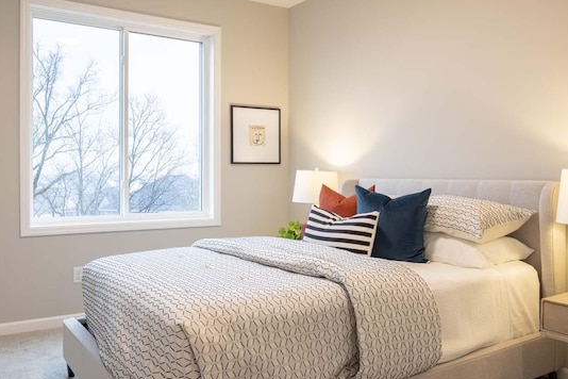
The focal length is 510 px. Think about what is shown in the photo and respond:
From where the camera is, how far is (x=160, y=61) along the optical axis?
4307 millimetres

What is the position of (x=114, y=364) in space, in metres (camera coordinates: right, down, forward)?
(-0.66, 0.68, 2.01)

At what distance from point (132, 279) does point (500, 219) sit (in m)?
1.80

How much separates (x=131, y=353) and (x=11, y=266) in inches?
86.9

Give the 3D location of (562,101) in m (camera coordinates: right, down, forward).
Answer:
(1.46, -0.46, 2.70)

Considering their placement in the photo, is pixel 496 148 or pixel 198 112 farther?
pixel 198 112

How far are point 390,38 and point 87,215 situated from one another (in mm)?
2658

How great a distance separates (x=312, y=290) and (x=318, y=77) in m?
2.85

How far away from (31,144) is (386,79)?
8.51 feet

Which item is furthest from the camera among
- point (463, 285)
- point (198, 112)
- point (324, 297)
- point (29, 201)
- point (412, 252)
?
point (198, 112)

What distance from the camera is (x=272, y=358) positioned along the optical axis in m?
1.73

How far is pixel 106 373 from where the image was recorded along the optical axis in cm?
208

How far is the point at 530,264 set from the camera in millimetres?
2719

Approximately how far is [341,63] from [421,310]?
258cm

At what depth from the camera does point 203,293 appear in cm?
188

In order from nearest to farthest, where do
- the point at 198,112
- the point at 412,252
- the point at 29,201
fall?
1. the point at 412,252
2. the point at 29,201
3. the point at 198,112

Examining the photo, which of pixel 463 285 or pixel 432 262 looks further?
pixel 432 262

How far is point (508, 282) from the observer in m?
2.48

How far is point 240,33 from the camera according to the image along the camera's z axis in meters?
4.53

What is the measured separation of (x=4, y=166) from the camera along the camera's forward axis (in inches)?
140

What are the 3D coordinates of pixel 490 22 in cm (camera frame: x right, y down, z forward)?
(122, -98, 303)

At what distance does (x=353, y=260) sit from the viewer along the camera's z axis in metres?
2.28
